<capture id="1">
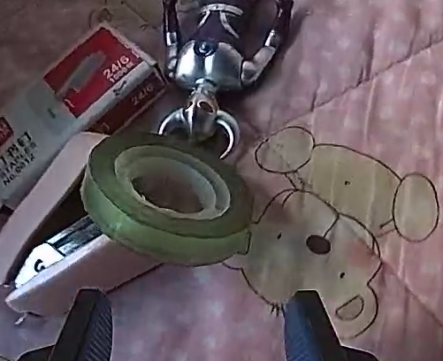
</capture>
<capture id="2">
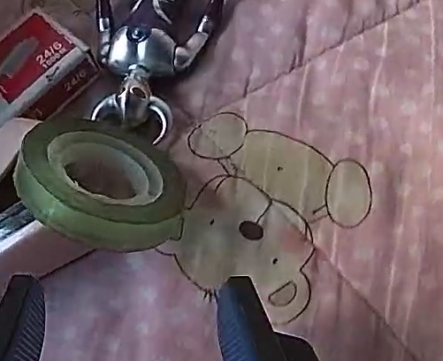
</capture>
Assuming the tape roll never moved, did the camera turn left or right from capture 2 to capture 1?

left

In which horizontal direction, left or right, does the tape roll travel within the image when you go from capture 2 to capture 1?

right

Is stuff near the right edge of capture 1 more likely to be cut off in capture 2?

no

